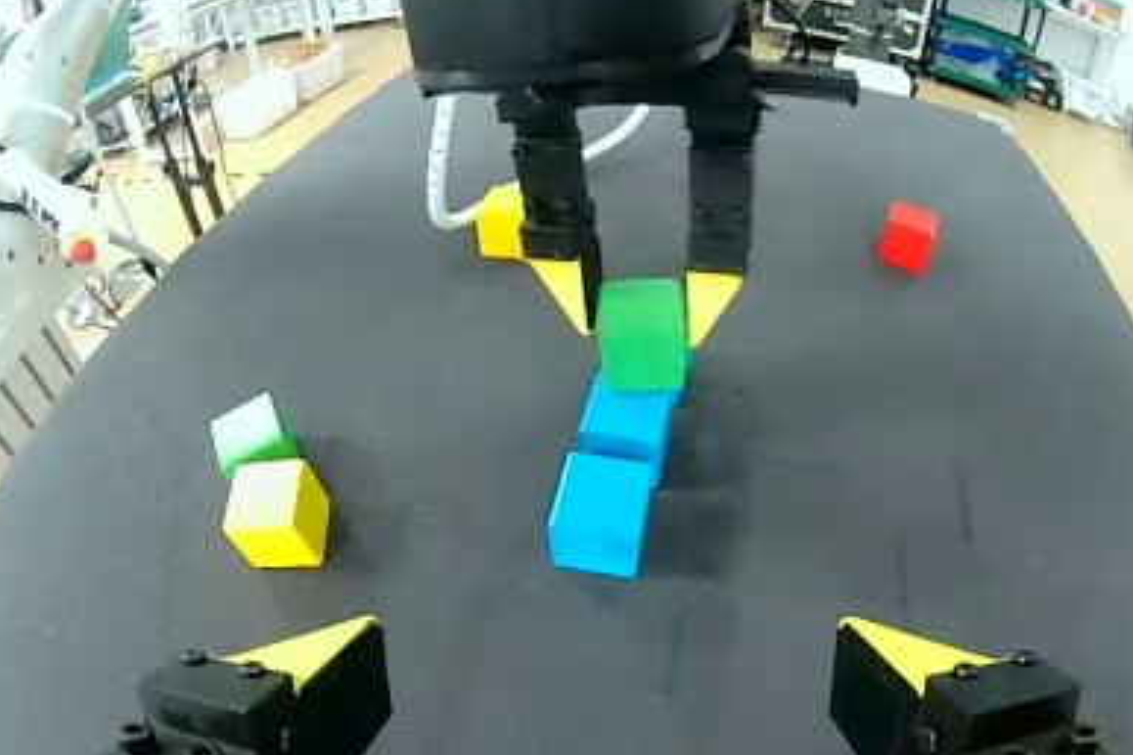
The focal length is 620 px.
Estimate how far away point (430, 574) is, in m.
0.211
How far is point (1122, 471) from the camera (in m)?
0.246
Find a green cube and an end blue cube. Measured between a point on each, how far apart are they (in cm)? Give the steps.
Green cube: at (644, 312), depth ≈ 21.9 cm
End blue cube: at (603, 497), depth ≈ 20.2 cm
Difference in the image plane ≈ 6.5 cm
Depth difference = 21.9 − 20.2 = 1.7 cm
Distance = √(difference in the image plane² + depth difference²) = √(6.5² + 1.7²) = 6.7 cm
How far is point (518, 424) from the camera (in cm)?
26.0
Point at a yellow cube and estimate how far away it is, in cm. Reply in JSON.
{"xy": [277, 512], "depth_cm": 19.0}
